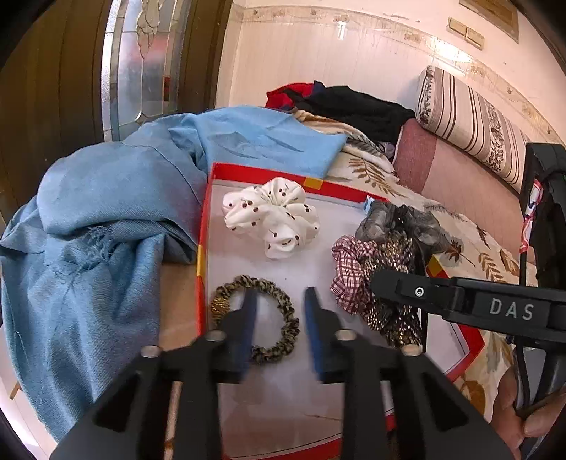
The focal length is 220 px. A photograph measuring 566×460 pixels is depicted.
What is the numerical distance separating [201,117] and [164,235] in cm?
36.1

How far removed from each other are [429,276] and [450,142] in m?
0.50

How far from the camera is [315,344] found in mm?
76

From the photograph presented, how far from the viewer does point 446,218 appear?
0.41 metres

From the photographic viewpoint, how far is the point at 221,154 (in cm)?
29.6

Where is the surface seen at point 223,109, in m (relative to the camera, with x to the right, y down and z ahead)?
(-0.165, -0.339, 0.529)

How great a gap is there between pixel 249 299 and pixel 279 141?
41.4cm

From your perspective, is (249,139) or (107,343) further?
(249,139)

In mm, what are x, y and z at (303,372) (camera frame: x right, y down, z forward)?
(13, 91, 118)

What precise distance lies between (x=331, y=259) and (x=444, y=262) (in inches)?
8.76

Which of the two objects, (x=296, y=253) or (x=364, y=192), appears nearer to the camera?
(x=296, y=253)

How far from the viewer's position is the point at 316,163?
0.40m

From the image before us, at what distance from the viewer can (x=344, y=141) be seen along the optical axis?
517mm

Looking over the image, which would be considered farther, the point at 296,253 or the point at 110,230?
the point at 296,253

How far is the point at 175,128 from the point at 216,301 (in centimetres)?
44.4

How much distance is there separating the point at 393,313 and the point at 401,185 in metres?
0.47

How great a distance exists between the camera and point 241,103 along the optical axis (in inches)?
38.57

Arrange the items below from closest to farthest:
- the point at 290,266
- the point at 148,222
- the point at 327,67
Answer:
the point at 148,222 → the point at 290,266 → the point at 327,67

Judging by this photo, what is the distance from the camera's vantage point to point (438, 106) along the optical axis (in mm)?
410

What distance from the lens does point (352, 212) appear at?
0.28 metres

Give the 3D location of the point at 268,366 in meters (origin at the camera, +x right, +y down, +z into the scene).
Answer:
(-0.009, 0.084, 0.116)

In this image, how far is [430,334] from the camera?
0.17 metres

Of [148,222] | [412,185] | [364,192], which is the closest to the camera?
[148,222]
